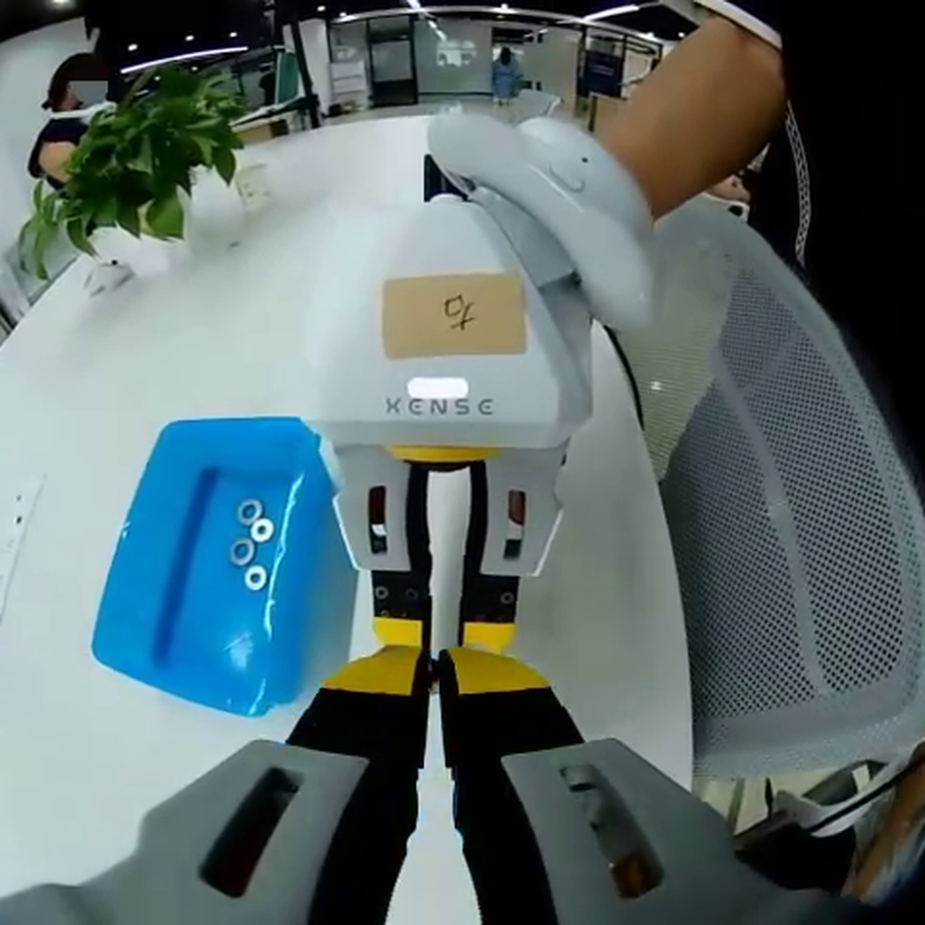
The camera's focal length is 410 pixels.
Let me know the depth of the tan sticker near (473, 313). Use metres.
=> 0.070 metres
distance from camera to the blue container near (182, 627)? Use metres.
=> 0.209 metres
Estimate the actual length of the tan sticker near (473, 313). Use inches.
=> 1.0 inches
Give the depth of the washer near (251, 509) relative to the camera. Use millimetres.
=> 256 millimetres
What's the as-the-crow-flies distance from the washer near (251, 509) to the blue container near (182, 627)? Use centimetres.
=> 9.5 centimetres
